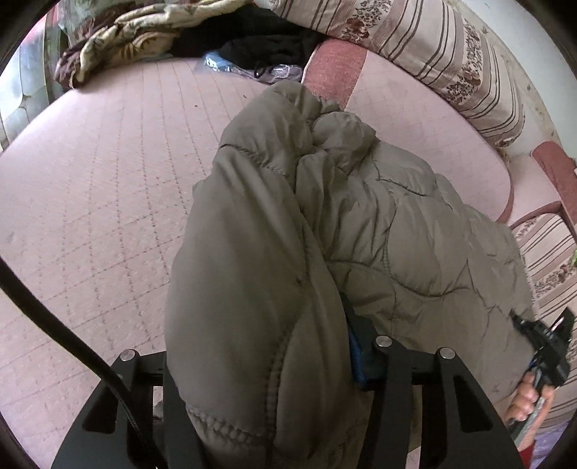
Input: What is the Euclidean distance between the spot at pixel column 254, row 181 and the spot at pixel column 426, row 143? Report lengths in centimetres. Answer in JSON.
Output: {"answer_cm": 51.2}
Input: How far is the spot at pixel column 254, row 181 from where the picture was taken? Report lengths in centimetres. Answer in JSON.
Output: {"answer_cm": 10.1}
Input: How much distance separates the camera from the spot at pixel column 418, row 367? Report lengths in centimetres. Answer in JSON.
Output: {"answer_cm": 6.2}
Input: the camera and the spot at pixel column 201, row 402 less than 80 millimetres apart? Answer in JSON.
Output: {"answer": true}
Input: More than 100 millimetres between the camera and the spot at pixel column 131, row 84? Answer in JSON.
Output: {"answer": true}
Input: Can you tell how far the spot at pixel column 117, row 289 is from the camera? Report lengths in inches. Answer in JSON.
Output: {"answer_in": 5.6}
